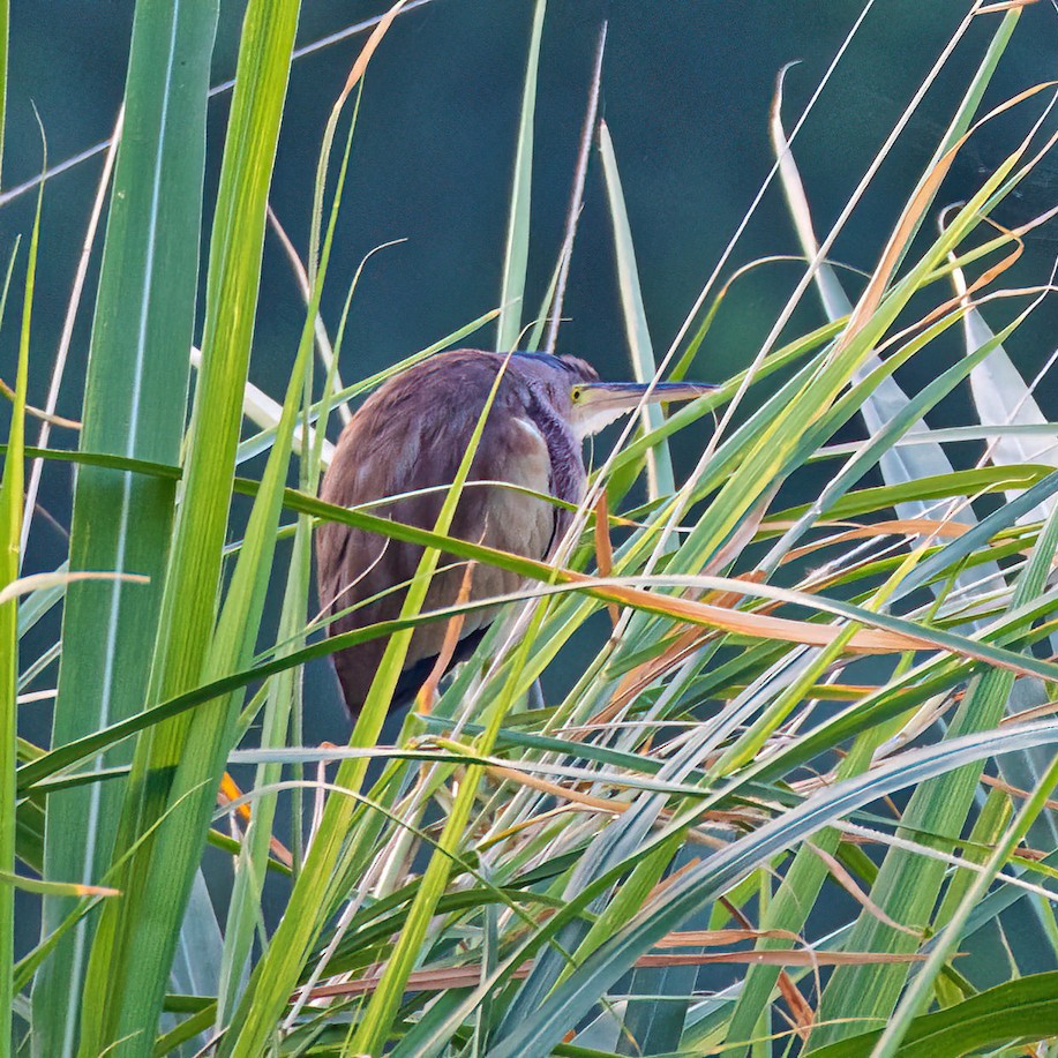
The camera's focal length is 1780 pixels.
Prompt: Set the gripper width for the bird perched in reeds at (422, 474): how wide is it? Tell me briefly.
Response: 102 mm wide.

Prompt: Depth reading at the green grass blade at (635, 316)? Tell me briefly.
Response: Roughly 672 mm from the viewpoint.

